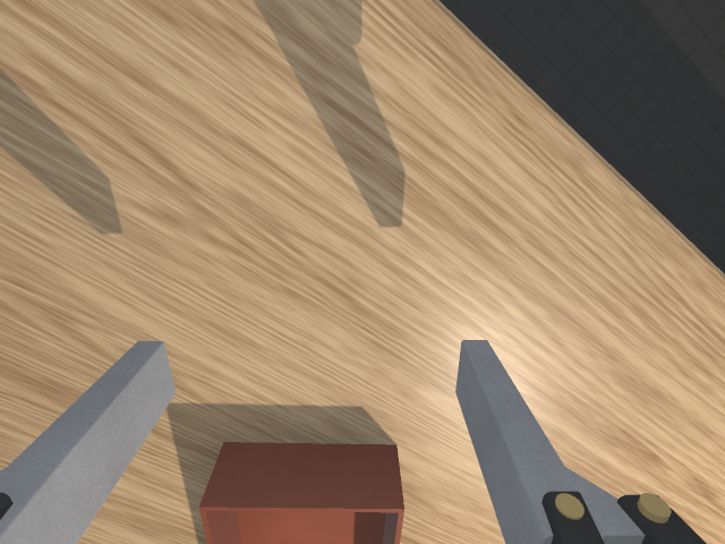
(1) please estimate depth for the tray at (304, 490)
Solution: The tray at (304, 490) lies at roughly 0.179 metres from the camera.
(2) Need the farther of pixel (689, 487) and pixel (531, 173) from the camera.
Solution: Between pixel (689, 487) and pixel (531, 173), the greater distance from the camera belongs to pixel (689, 487).
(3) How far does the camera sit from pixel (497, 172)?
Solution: Measured from the camera, pixel (497, 172) is 0.144 metres away.
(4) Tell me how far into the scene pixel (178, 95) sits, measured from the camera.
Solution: Pixel (178, 95) sits 0.131 metres from the camera.
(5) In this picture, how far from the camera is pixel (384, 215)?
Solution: From the look of it, pixel (384, 215) is 0.150 metres from the camera.
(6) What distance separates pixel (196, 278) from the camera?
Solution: The estimated depth of pixel (196, 278) from the camera is 0.160 metres.
